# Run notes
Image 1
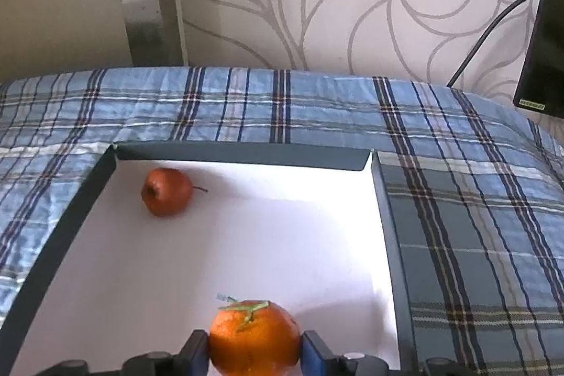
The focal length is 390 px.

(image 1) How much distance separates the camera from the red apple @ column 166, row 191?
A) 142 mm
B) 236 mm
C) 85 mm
B
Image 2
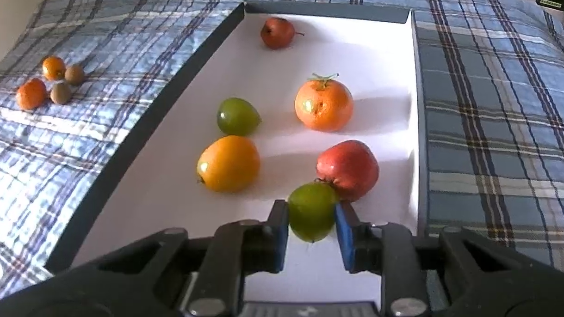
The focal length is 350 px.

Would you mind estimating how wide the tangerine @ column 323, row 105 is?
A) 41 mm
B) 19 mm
A
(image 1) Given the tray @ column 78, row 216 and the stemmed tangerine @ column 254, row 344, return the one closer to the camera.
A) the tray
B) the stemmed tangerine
B
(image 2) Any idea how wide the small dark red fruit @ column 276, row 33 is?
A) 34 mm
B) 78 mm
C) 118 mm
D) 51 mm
A
